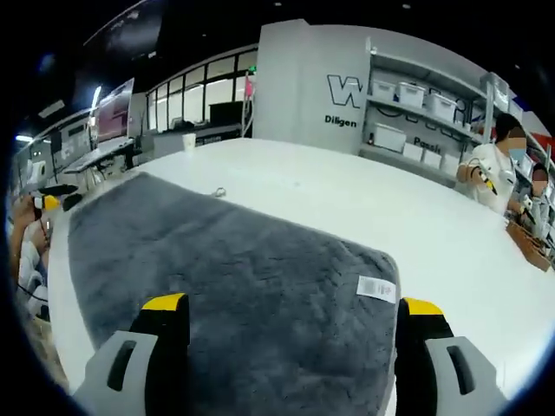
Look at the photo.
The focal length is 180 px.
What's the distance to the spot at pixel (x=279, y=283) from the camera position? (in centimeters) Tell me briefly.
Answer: Looks like 19.1 centimeters.
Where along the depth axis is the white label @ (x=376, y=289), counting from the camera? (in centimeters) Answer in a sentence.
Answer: I'd estimate 18.8 centimeters.
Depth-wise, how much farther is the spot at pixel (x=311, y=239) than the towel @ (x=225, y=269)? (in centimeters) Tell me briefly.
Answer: 6.3 centimeters, approximately.
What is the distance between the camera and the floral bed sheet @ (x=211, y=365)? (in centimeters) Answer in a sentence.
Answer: No floral bed sheet in view, so I can't say.
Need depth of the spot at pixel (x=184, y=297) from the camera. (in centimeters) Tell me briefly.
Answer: Maybe 9.7 centimeters.
